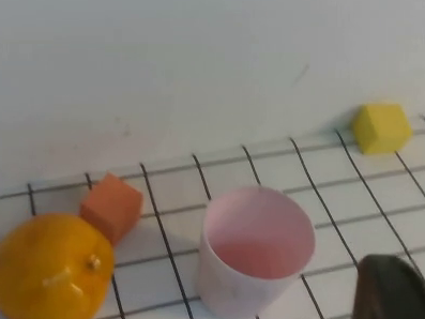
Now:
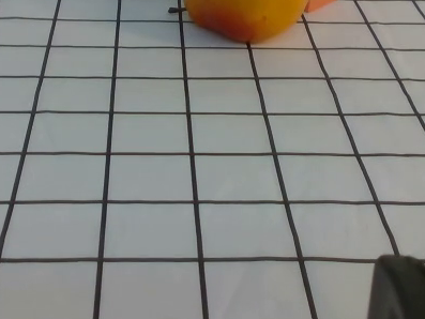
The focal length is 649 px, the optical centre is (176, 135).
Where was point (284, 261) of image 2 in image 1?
out of view
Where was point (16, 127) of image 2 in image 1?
out of view
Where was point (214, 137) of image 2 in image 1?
out of view
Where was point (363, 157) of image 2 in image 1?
out of view
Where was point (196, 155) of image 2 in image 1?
out of view
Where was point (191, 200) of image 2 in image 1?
out of view
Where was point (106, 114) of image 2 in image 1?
out of view
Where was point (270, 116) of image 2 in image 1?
out of view
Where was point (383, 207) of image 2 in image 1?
out of view
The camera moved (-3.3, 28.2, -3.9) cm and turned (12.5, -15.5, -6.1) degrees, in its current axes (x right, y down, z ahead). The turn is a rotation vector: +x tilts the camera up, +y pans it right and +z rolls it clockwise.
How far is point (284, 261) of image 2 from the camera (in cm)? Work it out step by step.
In image 1: out of view, so can't triangulate
Estimated depth ≈ 30.0 cm
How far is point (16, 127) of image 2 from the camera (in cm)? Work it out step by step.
In image 1: out of view, so can't triangulate
Estimated depth ≈ 37.3 cm
